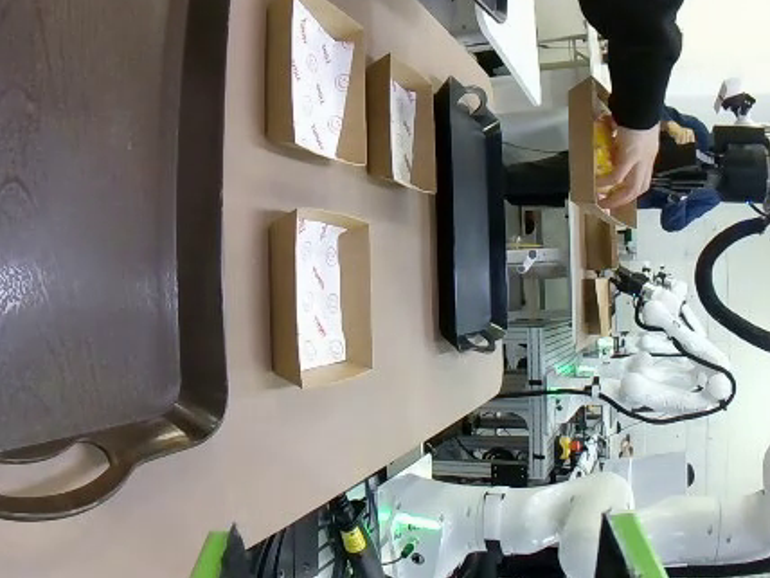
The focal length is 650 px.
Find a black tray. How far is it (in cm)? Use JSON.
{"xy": [472, 191], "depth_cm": 99.4}
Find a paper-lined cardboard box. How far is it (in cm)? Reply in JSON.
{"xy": [315, 99], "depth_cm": 56.8}
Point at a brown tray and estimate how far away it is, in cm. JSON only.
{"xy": [54, 6], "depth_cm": 28.5}
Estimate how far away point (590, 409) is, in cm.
286.7
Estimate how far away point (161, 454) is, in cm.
35.3
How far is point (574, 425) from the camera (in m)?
2.75
